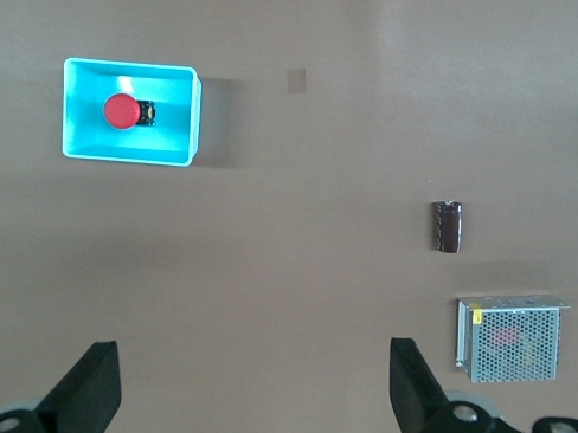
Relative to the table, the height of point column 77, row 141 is 3.9 cm.
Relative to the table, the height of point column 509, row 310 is 3.2 cm.
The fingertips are 42.7 cm off the table.
